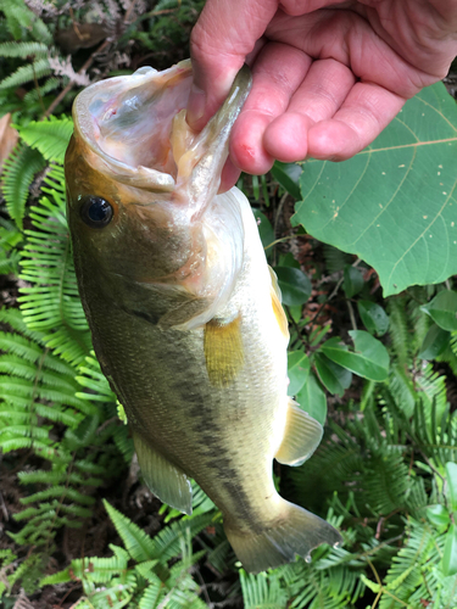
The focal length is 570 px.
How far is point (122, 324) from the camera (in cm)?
19.9
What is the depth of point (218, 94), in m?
0.17
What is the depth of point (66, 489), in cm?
41.5
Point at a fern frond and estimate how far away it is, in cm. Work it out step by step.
Position in the image: (53, 278)
Edges: (50, 171), (65, 358)
Size in the image = sqrt((65 - 50)^2 + (358 - 171)^2) = 188 px
Actual size: about 12.0 cm
Depth = focal length * actual size / size in the image = 570 * 12.0 / 188 = 36.4 cm
